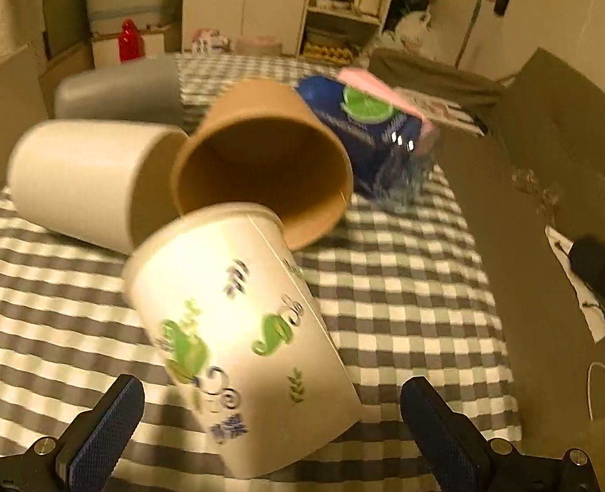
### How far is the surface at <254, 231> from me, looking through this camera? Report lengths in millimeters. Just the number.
106

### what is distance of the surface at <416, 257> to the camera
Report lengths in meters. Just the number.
0.204

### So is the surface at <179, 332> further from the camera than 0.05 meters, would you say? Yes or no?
Yes.

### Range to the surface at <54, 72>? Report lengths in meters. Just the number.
1.094

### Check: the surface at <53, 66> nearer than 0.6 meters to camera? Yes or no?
No.

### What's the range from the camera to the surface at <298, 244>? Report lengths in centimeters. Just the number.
18.3

